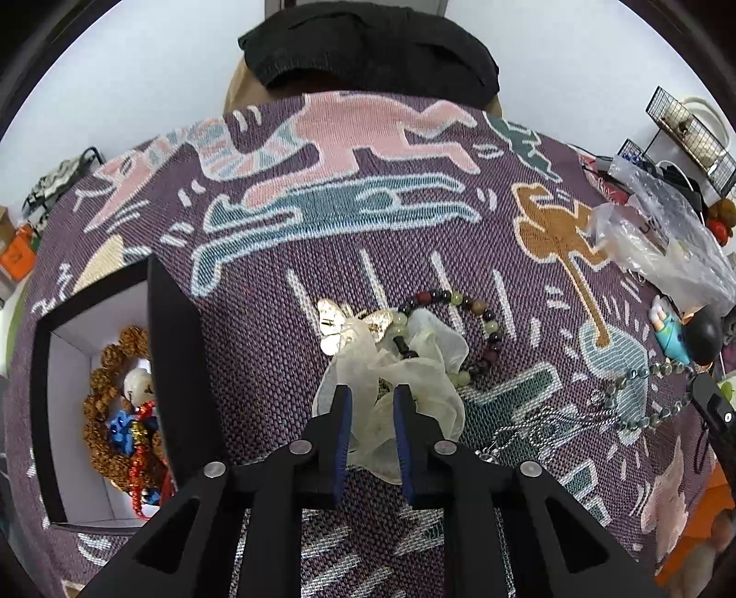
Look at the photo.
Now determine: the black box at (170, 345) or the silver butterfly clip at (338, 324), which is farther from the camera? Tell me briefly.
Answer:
That's the silver butterfly clip.
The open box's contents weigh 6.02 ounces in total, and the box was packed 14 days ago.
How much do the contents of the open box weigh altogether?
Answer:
The contents of the open box weigh 6.02 ounces.
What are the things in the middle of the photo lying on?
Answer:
A patterned, woven purple cloth
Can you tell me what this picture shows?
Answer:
A two-fingered black gripper reaches over a sheer cream piece of fabric on a patterned cloth, with a butterfly-shaped ornament, beaded jewelry and an open box of beads nearby.
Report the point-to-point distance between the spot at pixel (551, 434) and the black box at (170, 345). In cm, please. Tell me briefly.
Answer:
~20.9 cm
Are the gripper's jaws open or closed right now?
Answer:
The gripper's jaws are open, with a gap between them.
